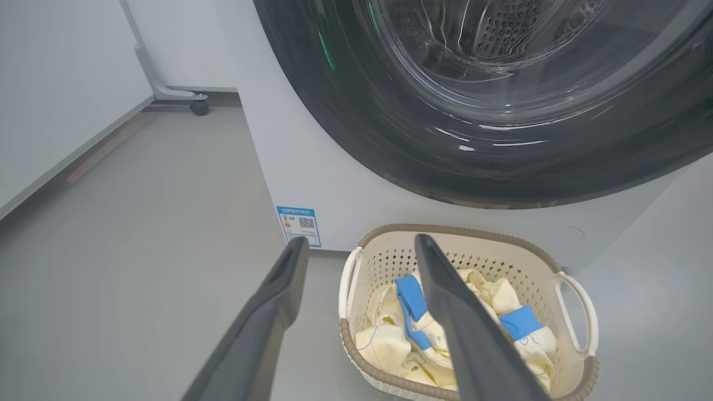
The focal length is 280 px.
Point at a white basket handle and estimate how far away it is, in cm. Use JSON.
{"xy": [587, 351], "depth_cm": 27.8}
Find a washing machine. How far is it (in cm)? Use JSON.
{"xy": [501, 116], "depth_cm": 31.8}
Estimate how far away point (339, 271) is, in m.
0.51
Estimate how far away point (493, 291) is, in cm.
37.6
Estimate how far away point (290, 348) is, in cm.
41.6
